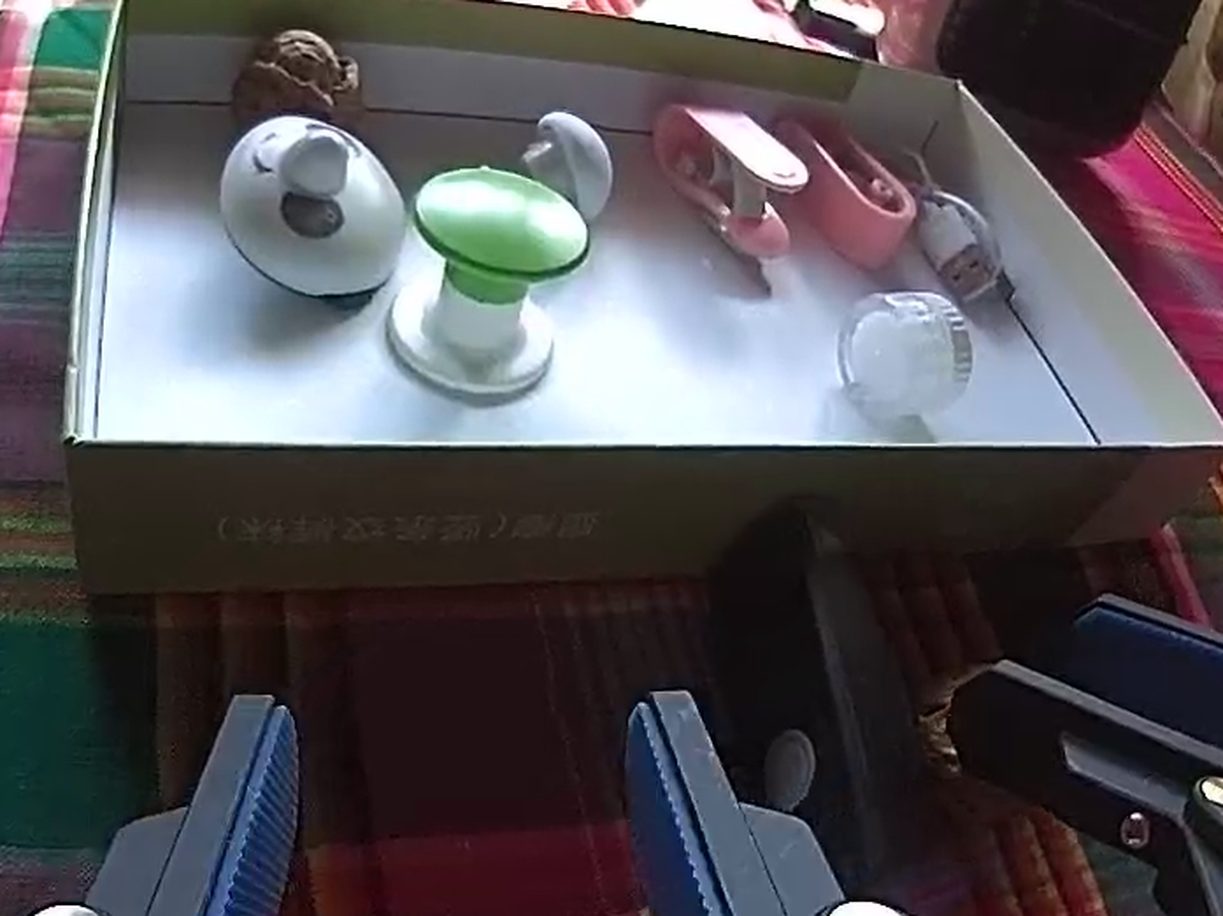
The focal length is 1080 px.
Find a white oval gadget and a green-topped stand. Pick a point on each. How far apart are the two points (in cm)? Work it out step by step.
White oval gadget: at (307, 202), depth ≈ 20.5 cm
Green-topped stand: at (504, 234), depth ≈ 19.1 cm
Difference in the image plane ≈ 3.9 cm
Depth difference = 20.5 - 19.1 = 1.4 cm
Straight-line distance = √(difference in the image plane² + depth difference²) = √(3.9² + 1.4²) = 4.1 cm
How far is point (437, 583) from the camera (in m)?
0.173
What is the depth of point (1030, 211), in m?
0.263
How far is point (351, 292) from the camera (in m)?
0.211
